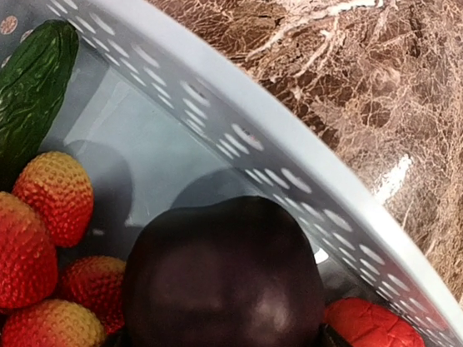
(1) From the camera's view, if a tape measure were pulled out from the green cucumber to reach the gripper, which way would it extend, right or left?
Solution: right
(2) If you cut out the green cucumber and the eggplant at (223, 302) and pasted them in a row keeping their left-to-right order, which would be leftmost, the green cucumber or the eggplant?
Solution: the green cucumber
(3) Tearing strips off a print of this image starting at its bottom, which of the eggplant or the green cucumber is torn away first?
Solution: the eggplant
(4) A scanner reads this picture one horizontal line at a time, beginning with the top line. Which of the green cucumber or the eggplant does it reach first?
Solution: the green cucumber
